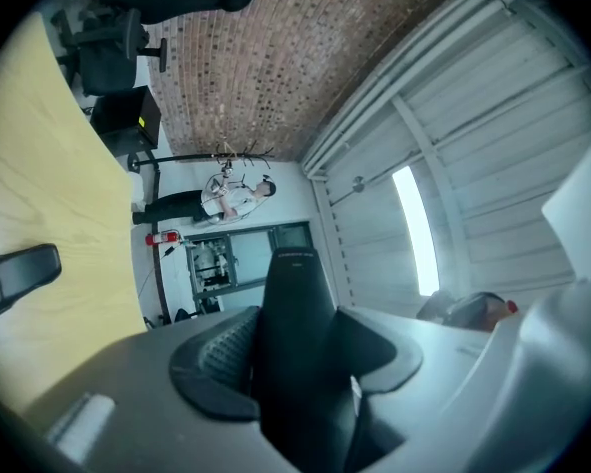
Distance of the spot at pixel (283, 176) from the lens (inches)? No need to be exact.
104 inches
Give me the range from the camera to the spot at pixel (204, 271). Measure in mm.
2134 millimetres
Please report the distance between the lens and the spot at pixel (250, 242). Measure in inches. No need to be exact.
99 inches
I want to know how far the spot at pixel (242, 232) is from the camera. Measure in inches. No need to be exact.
97 inches
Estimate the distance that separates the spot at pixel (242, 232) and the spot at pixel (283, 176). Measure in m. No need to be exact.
1.25 metres
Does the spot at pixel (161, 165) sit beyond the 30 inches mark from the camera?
yes
